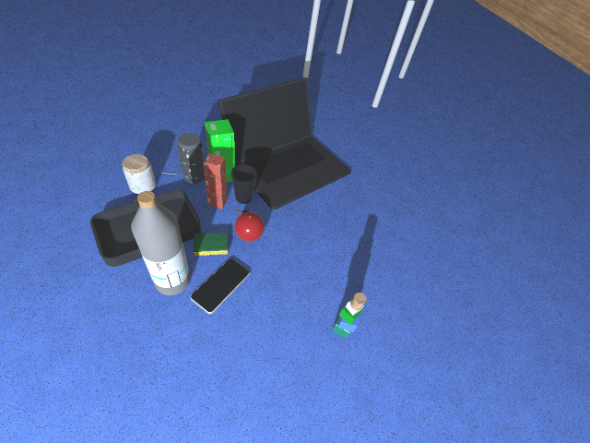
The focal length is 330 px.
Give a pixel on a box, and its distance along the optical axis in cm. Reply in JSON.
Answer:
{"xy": [221, 143], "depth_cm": 96.1}

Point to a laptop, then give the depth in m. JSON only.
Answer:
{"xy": [280, 142], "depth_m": 1.212}

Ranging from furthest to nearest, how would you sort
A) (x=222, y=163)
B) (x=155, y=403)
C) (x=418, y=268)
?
1. (x=418, y=268)
2. (x=222, y=163)
3. (x=155, y=403)

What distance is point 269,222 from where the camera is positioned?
100.2 cm

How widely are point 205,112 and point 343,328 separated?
3.312ft

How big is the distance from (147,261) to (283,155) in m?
0.65

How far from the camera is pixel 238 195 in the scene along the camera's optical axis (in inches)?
39.59

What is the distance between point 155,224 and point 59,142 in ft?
2.51

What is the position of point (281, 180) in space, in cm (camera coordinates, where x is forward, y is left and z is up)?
(111.1, 4.6, 14.0)

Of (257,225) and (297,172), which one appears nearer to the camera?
(257,225)

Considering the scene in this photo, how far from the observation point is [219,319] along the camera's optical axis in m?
0.79

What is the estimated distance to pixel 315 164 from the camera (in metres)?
1.19

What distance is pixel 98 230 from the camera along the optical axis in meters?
0.90

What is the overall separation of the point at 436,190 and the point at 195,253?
87.3cm

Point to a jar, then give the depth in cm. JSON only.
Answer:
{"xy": [191, 157], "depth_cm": 97.6}

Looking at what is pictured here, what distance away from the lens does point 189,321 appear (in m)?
0.78

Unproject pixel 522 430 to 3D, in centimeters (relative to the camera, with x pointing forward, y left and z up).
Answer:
(72.1, -50.3, -46.2)

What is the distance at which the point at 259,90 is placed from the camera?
1086 millimetres

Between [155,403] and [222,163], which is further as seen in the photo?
[222,163]

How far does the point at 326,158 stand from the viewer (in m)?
1.22
